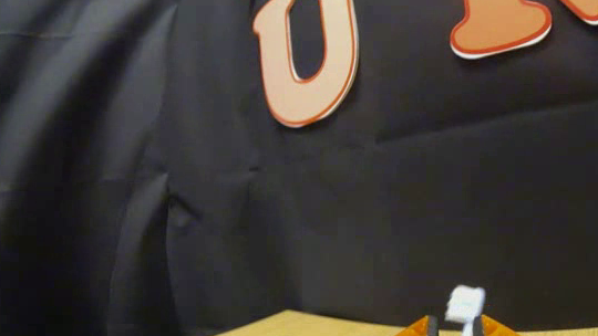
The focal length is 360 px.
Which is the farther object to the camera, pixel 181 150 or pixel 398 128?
pixel 181 150

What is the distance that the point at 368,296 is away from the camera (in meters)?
0.514

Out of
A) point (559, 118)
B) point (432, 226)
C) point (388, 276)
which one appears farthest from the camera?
point (388, 276)

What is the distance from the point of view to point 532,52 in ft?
0.933

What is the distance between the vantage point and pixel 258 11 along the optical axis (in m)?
0.670

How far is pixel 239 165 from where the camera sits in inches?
28.47

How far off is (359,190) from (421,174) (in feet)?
0.352

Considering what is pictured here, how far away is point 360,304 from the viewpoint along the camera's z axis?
52.9 centimetres

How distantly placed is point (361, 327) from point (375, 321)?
0.036 metres

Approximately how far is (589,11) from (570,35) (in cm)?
3.7

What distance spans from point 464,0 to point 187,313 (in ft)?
2.873

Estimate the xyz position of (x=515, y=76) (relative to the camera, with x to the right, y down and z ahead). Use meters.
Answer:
(0.216, -0.111, 0.303)

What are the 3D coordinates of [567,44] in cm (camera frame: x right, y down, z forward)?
(25.1, -14.5, 25.3)

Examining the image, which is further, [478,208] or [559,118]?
[478,208]

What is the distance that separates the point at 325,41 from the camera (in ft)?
1.690

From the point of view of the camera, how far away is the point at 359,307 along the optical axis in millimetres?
533

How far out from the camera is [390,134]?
43.8 cm

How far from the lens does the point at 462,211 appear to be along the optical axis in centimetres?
37.4

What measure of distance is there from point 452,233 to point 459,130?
143 millimetres

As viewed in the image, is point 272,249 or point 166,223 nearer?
point 272,249

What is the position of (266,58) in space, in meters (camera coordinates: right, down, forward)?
(-0.074, -0.226, 0.638)

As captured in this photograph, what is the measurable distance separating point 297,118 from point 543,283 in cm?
44.9

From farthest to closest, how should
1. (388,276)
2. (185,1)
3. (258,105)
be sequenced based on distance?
(185,1)
(258,105)
(388,276)
